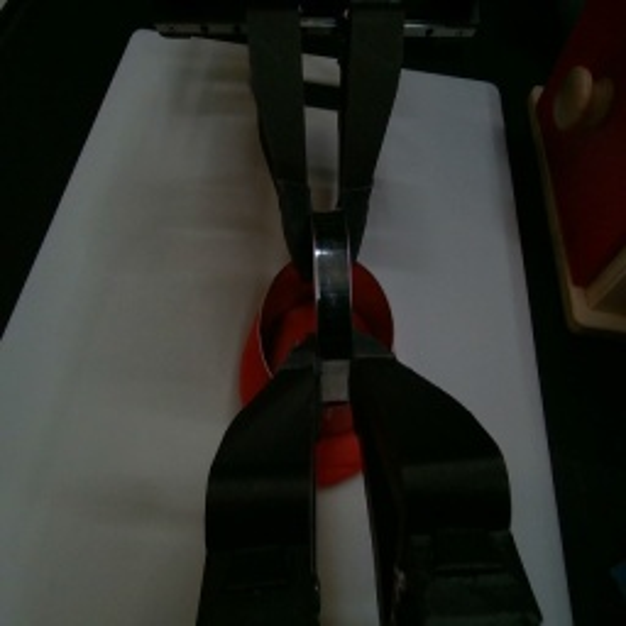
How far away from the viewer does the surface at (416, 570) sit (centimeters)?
7.0 centimeters
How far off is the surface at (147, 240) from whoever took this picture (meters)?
0.212 meters
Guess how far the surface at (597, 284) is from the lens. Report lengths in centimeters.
20.7 centimeters
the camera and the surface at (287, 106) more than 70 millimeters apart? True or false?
true
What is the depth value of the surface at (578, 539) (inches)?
6.6 inches
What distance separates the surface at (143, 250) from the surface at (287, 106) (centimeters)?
10.7 centimeters
